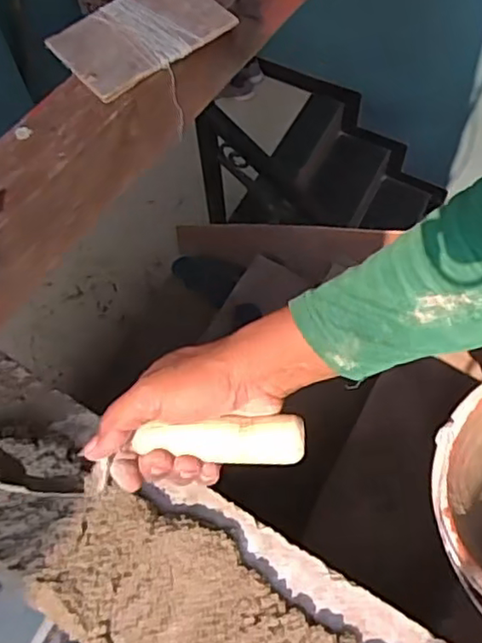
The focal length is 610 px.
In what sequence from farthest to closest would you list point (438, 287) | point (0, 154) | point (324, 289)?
point (0, 154) > point (324, 289) > point (438, 287)

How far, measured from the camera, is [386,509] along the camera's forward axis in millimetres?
1233

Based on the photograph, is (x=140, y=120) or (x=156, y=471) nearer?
(x=156, y=471)

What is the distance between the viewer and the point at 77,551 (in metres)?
0.551

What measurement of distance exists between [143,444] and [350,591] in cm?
23.0

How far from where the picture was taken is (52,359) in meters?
2.494

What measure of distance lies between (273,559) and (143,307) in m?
2.004

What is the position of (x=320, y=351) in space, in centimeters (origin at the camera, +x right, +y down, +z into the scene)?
(5.6, 1.9, 42.8)

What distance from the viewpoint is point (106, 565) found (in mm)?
543

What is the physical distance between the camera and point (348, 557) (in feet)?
3.941

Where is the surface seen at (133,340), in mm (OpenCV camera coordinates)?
(-420, 62, 2548)

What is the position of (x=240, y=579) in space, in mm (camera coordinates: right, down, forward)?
(3, 205, 539)

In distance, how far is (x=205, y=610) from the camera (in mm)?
533

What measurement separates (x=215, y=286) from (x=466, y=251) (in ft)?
6.966

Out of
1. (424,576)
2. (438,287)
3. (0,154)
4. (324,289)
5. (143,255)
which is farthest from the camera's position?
(143,255)

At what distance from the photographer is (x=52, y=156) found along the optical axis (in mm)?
598

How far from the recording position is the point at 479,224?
0.379m

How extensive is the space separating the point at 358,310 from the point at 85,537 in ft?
1.011

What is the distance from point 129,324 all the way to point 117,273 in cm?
20.8

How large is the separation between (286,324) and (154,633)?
270mm

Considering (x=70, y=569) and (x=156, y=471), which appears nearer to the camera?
(x=156, y=471)

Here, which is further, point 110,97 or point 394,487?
point 394,487

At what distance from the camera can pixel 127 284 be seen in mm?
2508
